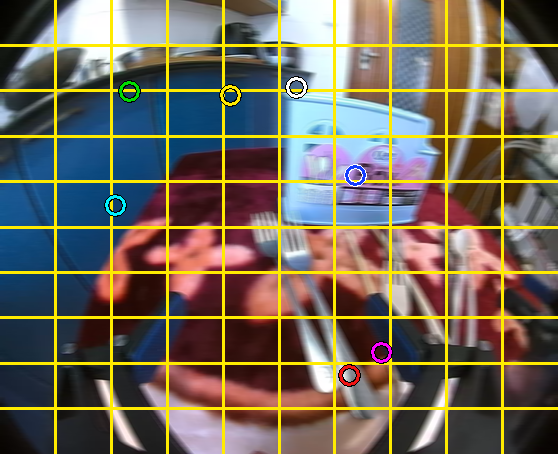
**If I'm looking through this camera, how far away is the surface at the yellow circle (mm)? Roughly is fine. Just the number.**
705

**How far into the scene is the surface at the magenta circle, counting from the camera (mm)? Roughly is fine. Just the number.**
122

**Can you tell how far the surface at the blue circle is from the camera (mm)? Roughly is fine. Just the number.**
206

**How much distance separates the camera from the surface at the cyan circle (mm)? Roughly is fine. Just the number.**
451

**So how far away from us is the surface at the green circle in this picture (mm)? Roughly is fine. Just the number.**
350

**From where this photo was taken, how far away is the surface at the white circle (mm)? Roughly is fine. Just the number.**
1196

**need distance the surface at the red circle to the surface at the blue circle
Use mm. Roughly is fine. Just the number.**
182

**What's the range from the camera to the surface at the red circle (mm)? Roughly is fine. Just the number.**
109

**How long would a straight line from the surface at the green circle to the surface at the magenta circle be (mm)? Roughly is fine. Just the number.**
669

